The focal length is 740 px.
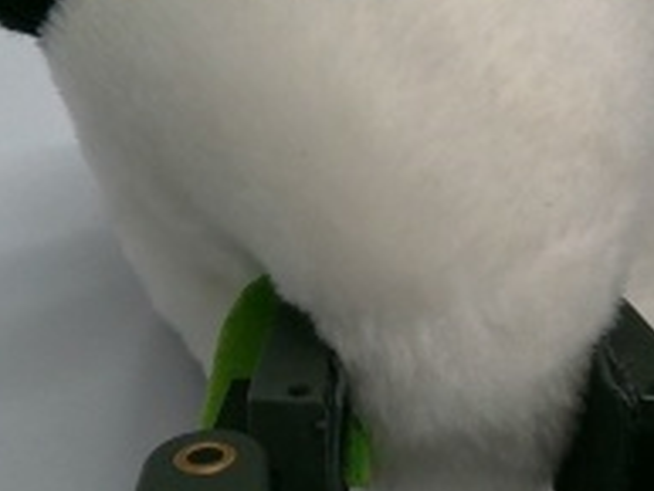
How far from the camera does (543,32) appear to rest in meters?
0.093

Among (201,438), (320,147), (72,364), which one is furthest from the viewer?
(72,364)

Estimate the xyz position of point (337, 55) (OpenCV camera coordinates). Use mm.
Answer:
(1, -23, 91)

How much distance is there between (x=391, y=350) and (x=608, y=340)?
0.026 m

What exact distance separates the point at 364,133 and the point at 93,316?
0.292ft

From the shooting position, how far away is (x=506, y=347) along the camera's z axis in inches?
3.23

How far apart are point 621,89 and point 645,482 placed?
0.172 ft

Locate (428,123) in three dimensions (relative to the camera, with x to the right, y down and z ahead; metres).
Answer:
(0.013, -0.015, 0.091)

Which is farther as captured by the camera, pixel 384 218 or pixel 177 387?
pixel 177 387

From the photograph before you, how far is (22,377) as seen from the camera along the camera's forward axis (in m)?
0.144

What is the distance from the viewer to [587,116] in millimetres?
96

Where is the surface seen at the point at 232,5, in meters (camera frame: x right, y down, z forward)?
(-0.011, -0.029, 0.093)

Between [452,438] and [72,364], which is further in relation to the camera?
[72,364]

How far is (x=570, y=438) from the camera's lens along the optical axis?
88 mm

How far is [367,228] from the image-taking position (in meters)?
0.087

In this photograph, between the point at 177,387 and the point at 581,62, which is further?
the point at 177,387

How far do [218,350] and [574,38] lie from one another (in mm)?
61

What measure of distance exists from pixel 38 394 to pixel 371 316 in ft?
0.287

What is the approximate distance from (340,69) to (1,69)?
11.9 centimetres

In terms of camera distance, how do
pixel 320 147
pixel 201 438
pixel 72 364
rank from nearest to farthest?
pixel 201 438
pixel 320 147
pixel 72 364

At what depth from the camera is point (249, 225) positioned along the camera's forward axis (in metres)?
0.087

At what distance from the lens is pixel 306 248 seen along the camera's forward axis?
83 mm

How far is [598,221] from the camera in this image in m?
0.082
